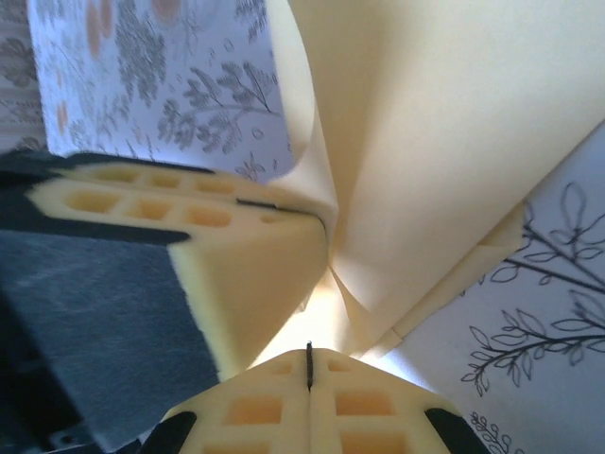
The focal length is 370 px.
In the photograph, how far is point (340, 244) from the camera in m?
0.107

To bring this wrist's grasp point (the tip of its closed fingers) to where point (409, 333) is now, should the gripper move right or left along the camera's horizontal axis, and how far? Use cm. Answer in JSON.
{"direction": "right", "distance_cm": 2.5}

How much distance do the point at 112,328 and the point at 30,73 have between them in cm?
67.0

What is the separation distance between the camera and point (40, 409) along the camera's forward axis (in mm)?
84

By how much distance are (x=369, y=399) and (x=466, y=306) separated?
29 mm

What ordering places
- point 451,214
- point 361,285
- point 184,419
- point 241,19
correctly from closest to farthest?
1. point 184,419
2. point 451,214
3. point 361,285
4. point 241,19

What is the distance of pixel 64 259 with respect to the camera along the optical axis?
0.205 ft

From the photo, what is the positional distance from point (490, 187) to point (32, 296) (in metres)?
0.088

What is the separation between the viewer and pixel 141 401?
7.8 centimetres

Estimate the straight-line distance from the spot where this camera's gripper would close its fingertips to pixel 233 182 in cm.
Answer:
5.3

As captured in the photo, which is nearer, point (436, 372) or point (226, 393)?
point (226, 393)

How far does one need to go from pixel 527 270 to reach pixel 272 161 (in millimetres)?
84

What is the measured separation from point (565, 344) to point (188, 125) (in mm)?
163

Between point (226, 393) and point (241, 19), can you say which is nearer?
point (226, 393)

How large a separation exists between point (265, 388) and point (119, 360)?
3.0 cm

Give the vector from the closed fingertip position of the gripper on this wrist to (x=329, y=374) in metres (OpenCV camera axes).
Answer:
(0.004, -0.005, -0.017)

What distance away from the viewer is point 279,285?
3.28 inches

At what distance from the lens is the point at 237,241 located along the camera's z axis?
0.236ft

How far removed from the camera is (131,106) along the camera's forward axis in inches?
9.12

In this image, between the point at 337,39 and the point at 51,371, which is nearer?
the point at 51,371

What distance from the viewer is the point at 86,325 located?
0.069 meters

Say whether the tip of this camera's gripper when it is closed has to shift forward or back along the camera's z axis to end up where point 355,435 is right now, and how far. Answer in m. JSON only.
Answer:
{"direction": "back", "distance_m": 0.036}

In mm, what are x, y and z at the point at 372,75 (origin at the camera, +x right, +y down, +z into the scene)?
(17, -37, 90)

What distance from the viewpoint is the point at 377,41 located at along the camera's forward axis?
0.288 ft

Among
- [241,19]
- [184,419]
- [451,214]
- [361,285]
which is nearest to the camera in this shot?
[184,419]

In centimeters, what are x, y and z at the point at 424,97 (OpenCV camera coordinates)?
(2.6, -2.8, 8.1)

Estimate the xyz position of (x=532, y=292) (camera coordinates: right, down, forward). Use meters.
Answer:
(0.043, 0.013, 0.070)
